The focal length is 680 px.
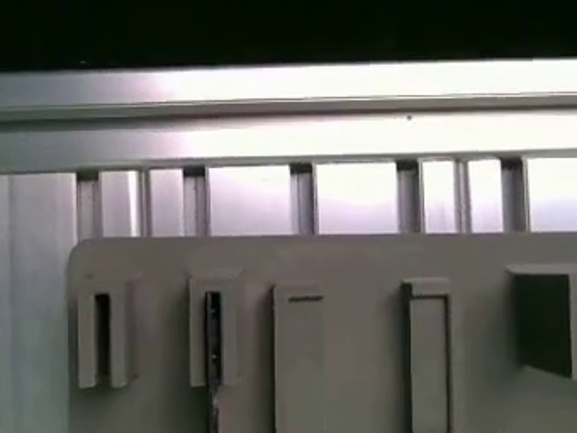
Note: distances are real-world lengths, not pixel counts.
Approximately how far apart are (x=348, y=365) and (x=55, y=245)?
0.377 feet

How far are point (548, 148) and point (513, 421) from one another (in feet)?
0.335

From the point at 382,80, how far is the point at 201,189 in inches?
3.10

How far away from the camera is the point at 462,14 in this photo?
1.015 m

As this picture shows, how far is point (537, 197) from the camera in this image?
260mm

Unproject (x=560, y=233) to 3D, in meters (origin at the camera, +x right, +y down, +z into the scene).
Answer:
(0.099, 0.007, 0.255)

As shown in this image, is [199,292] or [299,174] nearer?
[199,292]

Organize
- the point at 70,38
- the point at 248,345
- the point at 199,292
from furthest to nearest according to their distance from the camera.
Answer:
the point at 70,38 → the point at 248,345 → the point at 199,292

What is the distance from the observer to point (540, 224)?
259mm

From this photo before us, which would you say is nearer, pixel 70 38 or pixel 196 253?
pixel 196 253

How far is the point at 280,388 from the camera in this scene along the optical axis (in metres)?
0.228

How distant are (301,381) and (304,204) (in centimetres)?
6.5

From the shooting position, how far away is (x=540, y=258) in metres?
0.253

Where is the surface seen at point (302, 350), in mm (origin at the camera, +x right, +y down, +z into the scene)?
(5, 46, 232)

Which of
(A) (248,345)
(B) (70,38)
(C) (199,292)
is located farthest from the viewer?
(B) (70,38)

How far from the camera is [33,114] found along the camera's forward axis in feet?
0.799

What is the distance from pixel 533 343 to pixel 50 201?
0.179 meters

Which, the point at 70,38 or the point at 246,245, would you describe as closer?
the point at 246,245

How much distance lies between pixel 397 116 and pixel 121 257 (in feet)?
0.377

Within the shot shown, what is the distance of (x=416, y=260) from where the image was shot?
9.74 inches

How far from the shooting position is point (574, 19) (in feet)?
3.402

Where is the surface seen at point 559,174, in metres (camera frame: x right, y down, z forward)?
(0.101, -0.016, 0.261)

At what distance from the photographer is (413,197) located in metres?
0.257
